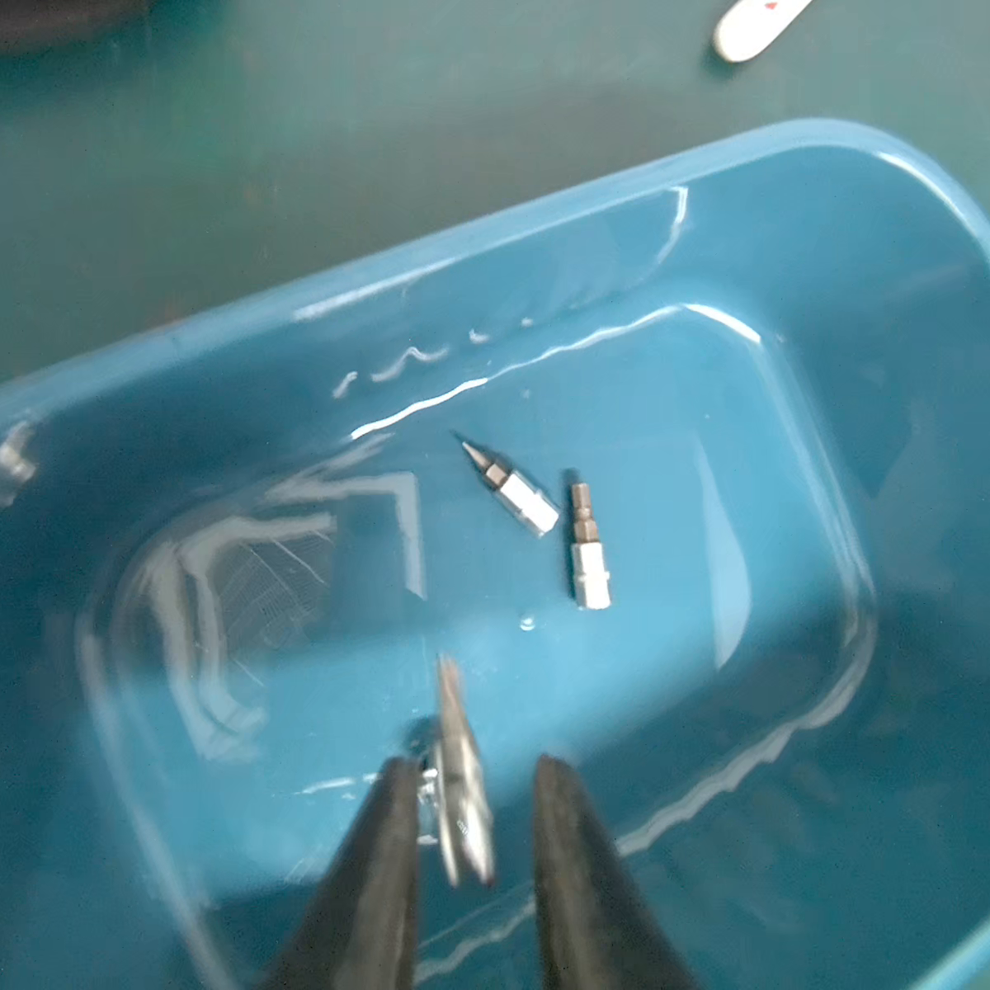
Operator: What is the distance that the fingertips are from the blue storage box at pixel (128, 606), in centimeters?
Robot: approx. 10.1cm
